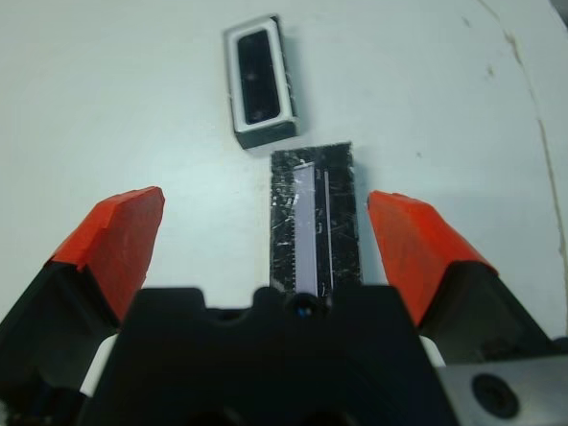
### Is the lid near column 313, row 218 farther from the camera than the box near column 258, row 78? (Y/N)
N

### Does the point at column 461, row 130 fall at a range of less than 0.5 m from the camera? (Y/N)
Y

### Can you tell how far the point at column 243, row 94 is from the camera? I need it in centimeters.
22.2 cm

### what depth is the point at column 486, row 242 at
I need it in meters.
0.174 m

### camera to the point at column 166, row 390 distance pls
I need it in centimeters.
4.2 cm

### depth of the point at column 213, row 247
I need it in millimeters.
215 mm

